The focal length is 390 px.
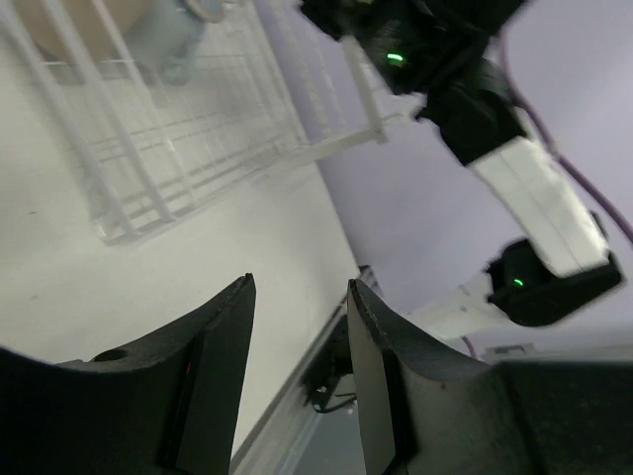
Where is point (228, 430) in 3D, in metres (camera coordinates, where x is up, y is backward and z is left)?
(-0.055, -0.111, 0.025)

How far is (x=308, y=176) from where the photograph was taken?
2.597 feet

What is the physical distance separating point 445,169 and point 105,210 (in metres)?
0.620

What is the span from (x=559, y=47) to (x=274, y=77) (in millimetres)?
500

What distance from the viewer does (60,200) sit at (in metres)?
0.369

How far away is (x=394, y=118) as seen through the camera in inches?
23.61

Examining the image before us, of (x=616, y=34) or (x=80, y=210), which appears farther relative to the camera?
(x=616, y=34)

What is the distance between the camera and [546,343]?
2.825 feet

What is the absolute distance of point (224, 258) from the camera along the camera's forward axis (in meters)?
0.537

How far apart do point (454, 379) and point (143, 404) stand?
0.045 m

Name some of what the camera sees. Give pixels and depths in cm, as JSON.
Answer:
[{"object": "dish rack", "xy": [148, 148], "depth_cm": 47.1}]

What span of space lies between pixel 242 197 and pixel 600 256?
0.461 meters

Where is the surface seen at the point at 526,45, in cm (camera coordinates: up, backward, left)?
(32.9, -64.6, -35.7)

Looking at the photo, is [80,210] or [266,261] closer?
[80,210]

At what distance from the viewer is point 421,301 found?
0.915 m

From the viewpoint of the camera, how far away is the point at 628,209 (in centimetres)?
68.2

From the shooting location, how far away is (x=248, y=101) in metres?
0.670

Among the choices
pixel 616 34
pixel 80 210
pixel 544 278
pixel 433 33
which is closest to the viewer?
pixel 433 33
